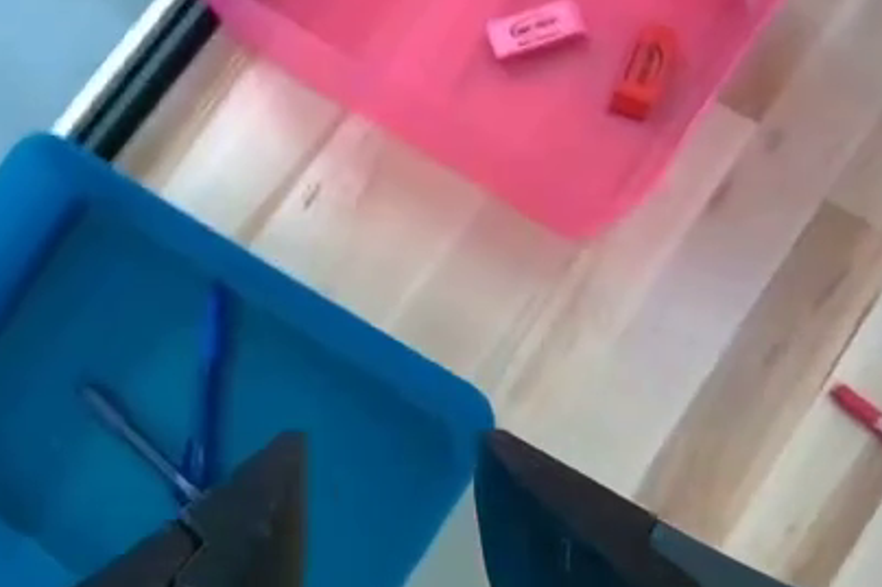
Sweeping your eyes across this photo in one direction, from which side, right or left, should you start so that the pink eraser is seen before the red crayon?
left

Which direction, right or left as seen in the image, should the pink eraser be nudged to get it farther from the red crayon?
left

